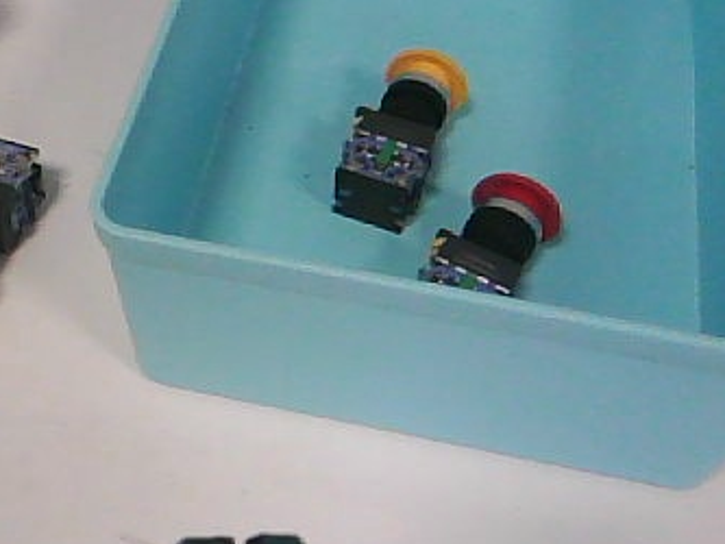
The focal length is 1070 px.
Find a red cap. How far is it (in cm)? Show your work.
Pixel: (525, 190)
Edges: (481, 180), (560, 221)
Size in pixels = sqrt((560 - 481)**2 + (221 - 180)**2) = 89 px
True size ~ 3.7 cm
Depth = focal length * true size / size in pixels = 1070 * 3.7 / 89 = 44.5 cm
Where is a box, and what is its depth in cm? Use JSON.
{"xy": [625, 1], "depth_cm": 55.7}
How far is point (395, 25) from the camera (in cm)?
54.4
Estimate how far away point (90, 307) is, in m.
0.446
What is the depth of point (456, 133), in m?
0.504
